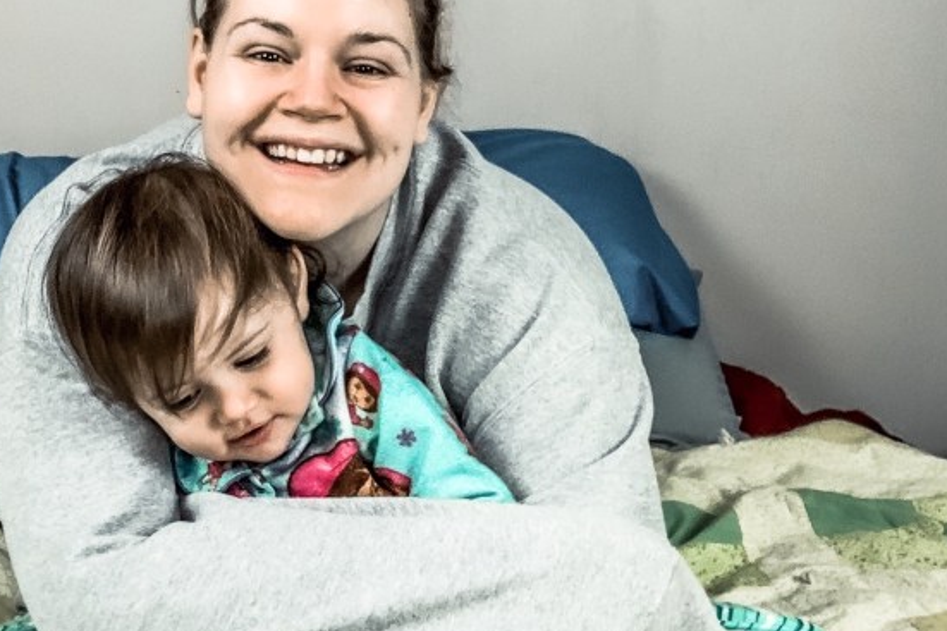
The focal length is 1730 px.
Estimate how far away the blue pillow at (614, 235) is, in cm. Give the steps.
Edges: (505, 128), (690, 338)
Actual span ≈ 40.3 cm
Apparent span = √((690 - 505)² + (338 - 128)²) = 280 px
Distance = focal length · actual span / apparent span = 1730 · 40.3 / 280 = 249.0 cm
